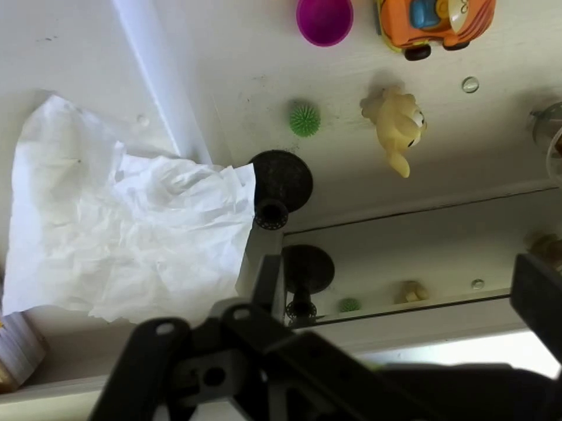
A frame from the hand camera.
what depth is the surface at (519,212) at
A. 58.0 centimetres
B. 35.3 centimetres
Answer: A
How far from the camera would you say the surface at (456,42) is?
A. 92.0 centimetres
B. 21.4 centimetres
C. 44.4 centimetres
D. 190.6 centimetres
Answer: C
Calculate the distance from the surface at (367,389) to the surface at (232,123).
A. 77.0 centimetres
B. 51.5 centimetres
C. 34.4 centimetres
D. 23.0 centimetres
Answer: B
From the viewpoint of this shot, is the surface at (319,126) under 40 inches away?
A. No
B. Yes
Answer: B
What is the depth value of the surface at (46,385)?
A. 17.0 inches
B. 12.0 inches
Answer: A
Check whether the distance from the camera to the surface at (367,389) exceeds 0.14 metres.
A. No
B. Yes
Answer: A
